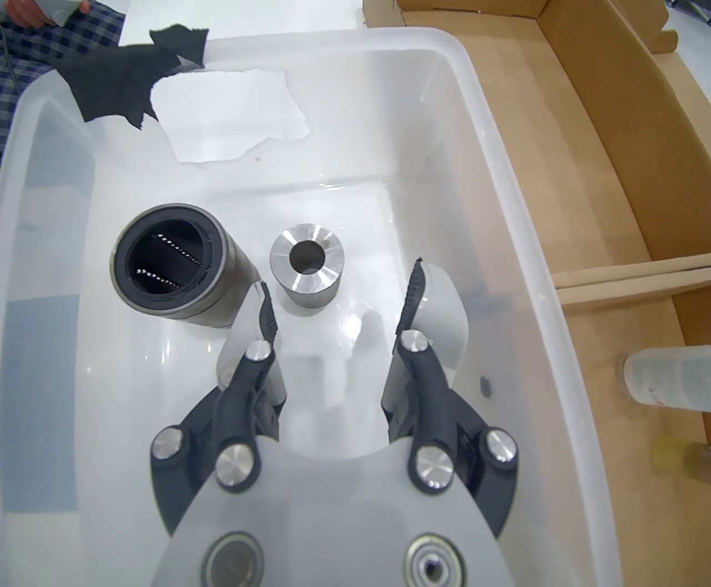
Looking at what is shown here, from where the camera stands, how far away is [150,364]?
6.56 inches

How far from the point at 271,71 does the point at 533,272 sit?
139 mm

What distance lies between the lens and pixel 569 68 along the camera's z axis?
0.244m

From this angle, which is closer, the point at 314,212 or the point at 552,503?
the point at 552,503

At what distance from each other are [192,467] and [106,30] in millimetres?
577

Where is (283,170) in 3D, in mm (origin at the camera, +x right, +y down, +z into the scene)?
(-41, -79, 184)

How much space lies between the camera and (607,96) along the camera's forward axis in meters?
0.214

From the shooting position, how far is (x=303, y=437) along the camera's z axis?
0.531 ft

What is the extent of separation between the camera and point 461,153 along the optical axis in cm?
11.7

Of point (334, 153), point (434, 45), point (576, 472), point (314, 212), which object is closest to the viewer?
point (576, 472)

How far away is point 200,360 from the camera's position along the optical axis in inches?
6.67

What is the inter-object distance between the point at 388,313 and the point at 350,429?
7.7 centimetres

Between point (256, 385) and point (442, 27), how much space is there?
366 mm

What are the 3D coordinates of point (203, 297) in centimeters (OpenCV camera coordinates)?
(-5.9, 0.6, 11.3)

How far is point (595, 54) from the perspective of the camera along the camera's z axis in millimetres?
216

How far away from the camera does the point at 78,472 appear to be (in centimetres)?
14.7

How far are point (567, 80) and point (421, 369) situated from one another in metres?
0.355

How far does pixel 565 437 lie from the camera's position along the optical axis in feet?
0.260

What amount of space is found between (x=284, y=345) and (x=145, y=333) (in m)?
0.089

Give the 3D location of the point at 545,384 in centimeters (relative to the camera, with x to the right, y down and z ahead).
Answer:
(7.0, 3.4, 8.6)

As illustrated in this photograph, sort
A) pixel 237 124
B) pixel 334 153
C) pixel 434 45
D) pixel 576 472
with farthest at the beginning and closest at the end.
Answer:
pixel 334 153
pixel 237 124
pixel 434 45
pixel 576 472

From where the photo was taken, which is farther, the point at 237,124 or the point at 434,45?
the point at 237,124

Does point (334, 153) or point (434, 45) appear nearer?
point (434, 45)
